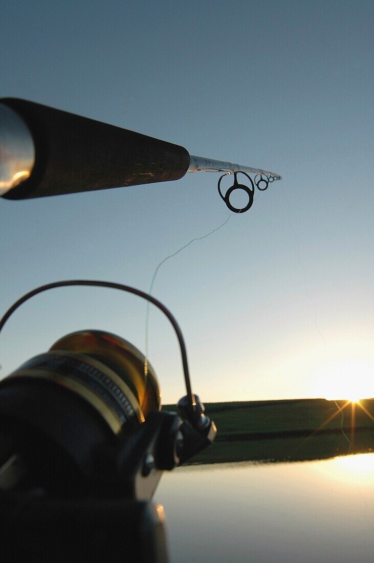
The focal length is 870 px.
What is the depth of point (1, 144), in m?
0.250
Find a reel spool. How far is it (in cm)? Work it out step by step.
Position in the image: (99, 376)
Endpoints: (35, 356), (159, 400)
Span in the image = sqrt((159 - 35)^2 + (400 - 356)^2) = 132 px
Physical span: about 4.5 cm
Distance from the camera = focal length * physical span / span in the image = 870 * 4.5 / 132 = 29.7 cm
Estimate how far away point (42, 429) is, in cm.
26.3
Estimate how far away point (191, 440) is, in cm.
29.0
